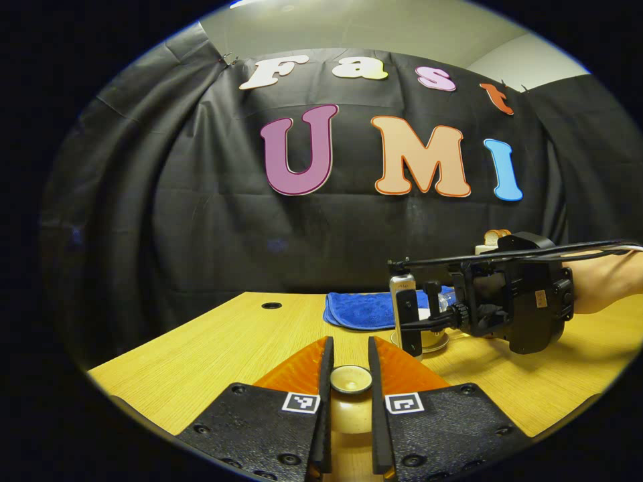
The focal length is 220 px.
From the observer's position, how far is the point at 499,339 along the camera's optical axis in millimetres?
215

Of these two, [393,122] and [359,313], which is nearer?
[359,313]

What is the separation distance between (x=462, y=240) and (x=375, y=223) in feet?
0.98

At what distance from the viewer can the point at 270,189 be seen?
63.5 centimetres

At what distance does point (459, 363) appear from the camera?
190 mm

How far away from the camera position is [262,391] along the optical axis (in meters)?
0.07

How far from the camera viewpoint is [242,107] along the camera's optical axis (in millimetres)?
638

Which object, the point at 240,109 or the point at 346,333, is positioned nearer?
the point at 346,333

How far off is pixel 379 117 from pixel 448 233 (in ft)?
1.62

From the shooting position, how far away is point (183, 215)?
59.7 cm

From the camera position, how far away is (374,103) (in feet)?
1.97

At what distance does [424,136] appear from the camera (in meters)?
0.58

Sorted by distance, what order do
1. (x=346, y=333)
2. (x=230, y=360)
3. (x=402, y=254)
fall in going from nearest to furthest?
(x=230, y=360), (x=346, y=333), (x=402, y=254)

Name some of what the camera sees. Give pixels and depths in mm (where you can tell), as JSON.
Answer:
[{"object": "wooden table", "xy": [192, 361], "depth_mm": 208}, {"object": "tan teacup lid", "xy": [351, 379]}, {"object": "folded blue cloth", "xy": [360, 309], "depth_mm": 399}]

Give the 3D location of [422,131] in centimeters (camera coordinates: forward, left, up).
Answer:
(58.4, -32.7, 43.2)

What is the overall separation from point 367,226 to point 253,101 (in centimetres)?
70.3

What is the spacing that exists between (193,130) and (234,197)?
38.8 cm

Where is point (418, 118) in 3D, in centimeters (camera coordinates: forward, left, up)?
(58.7, -32.2, 50.4)
